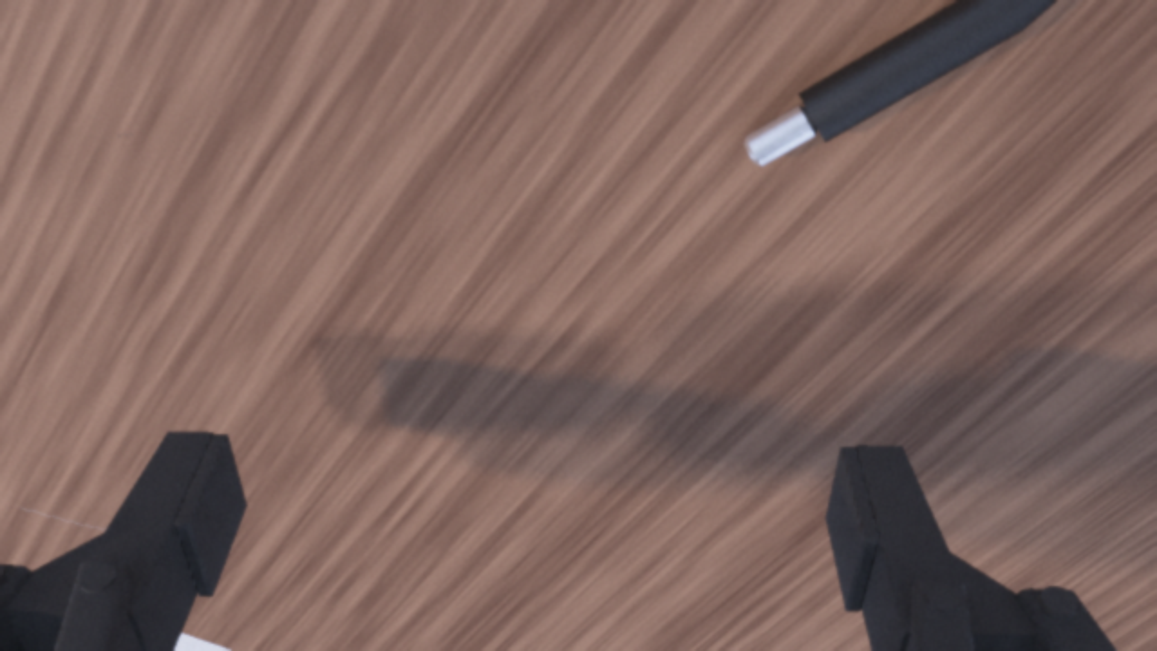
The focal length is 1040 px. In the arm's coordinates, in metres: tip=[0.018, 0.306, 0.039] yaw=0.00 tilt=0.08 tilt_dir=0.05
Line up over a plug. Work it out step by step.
Plug: at (895, 71)
Spot straight below the gripper: (530, 356)
Gap right in the picture ≈ 0.056 m
Gap up in the picture ≈ 0.058 m
Picture right, in the arm's axes = (cos(yaw), sin(yaw)) = (cos(0.00), sin(0.00)) = (1.000, 0.000)
Picture up, in the arm's axes = (-sin(yaw), cos(yaw)) = (0.000, 1.000)
Move = gap right * picture right + gap up * picture up = 0.056 * (1.000, 0.000) + 0.058 * (0.000, 1.000) = (0.056, 0.058) m
Goal = tip + move = (0.018, 0.306) + (0.056, 0.058) = (0.074, 0.364) m
Length of the move = sqrt(0.056^2 + 0.058^2) = 0.081 m
Lined up to begin with (within 0.02 m)? 0.081 >= 0.02, so no
